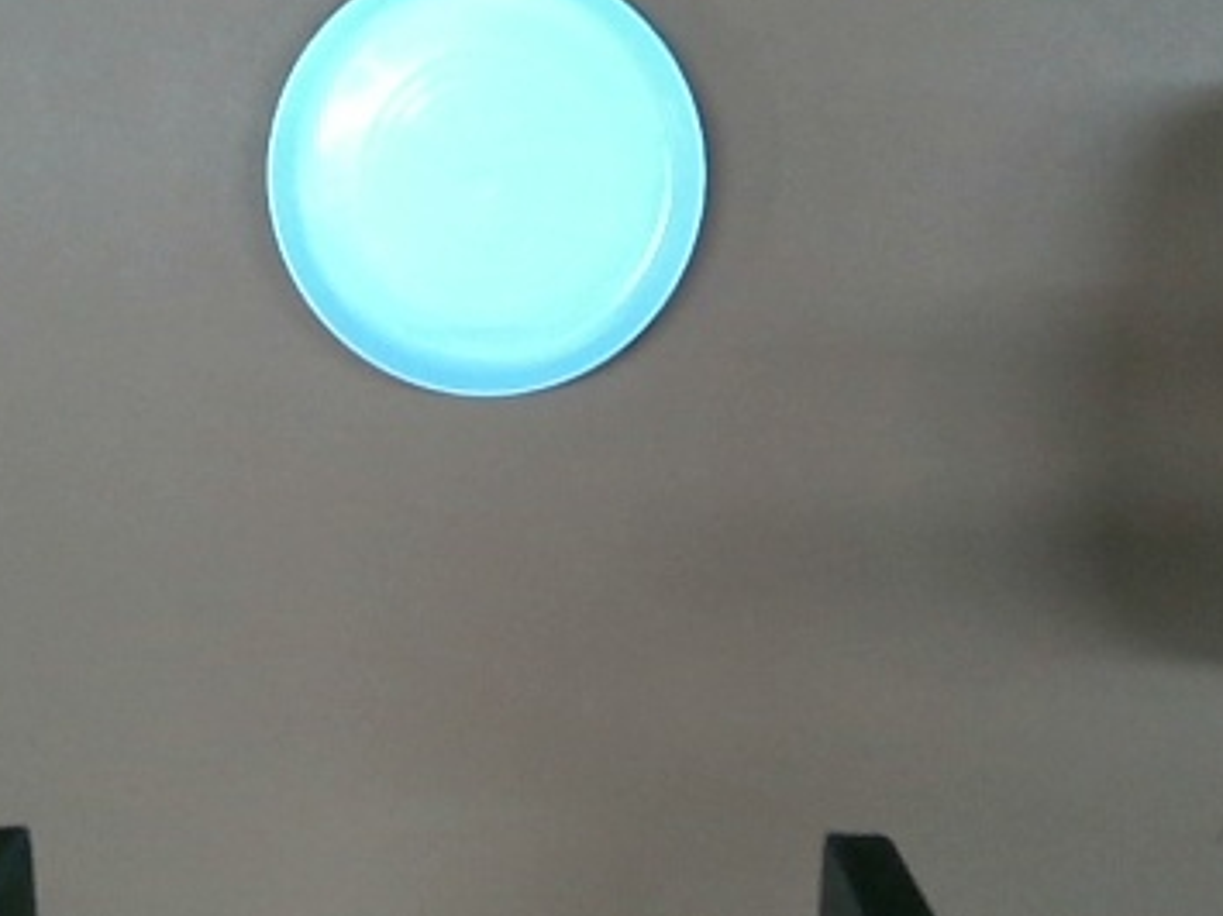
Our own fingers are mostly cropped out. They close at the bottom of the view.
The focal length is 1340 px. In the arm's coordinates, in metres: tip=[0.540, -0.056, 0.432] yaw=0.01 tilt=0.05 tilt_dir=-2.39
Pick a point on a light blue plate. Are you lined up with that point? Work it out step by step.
Light blue plate: at (487, 149)
Going straight down, the gripper lands at: (527, 422)
Offset right in the image ≈ -0.016 m
Offset up in the image ≈ 0.120 m
Image right, in the arm's axes = (cos(yaw), sin(yaw)) = (cos(0.01), sin(0.01)) = (1.000, 0.010)
Image up, in the arm's axes = (-sin(yaw), cos(yaw)) = (-0.010, 1.000)
Move = offset right × image right + offset up × image up = -0.016 × (1.000, 0.010) + 0.120 × (-0.010, 1.000) = (-0.017, 0.120) m
New position = tip + move = (0.540, -0.056) + (-0.017, 0.120) = (0.523, 0.064) m
Length of the move = √((-0.017)² + 0.120²) = 0.121 m
Lined up (within 0.02 m)? 0.121 ≥ 0.02, so no
